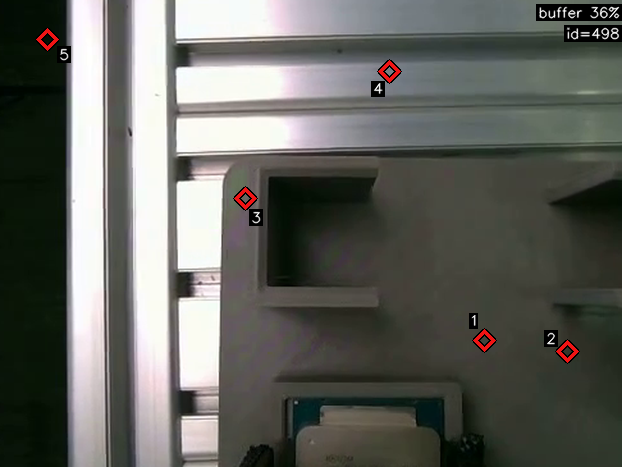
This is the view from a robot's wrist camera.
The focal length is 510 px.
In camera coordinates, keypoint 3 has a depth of 169mm.
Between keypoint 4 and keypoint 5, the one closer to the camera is keypoint 4.
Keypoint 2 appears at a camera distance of 161mm.
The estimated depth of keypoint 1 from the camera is 162mm.
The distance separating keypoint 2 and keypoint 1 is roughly 28mm.
